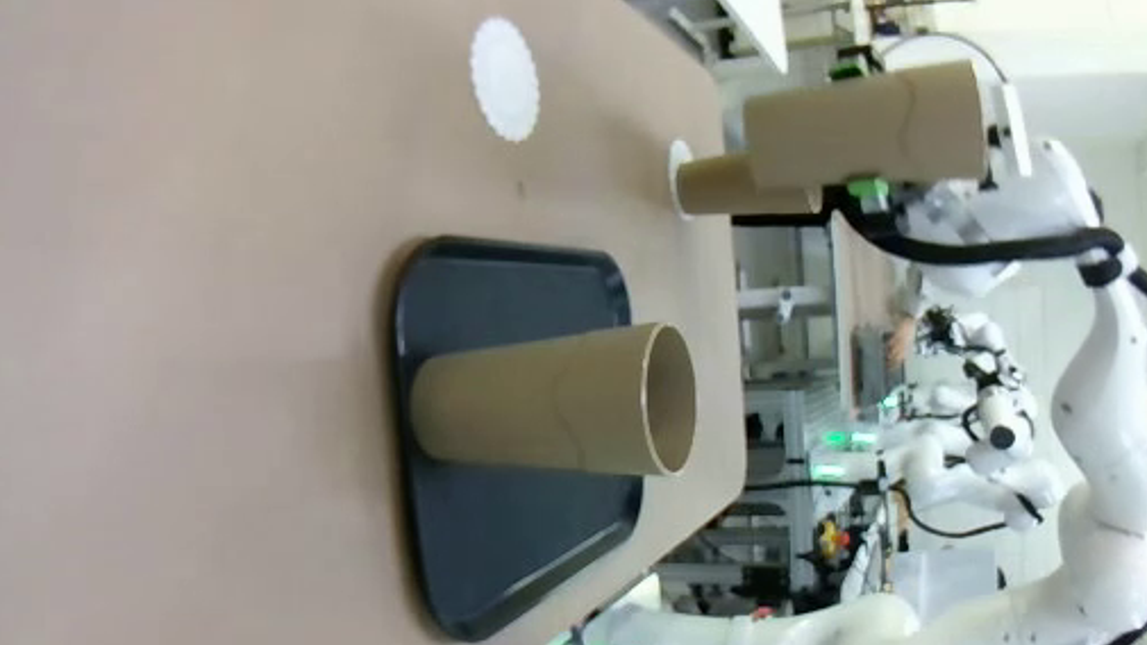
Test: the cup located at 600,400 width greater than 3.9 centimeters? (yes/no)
yes

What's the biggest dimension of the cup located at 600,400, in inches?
around 6.7 inches

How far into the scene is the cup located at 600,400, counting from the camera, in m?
around 0.422 meters

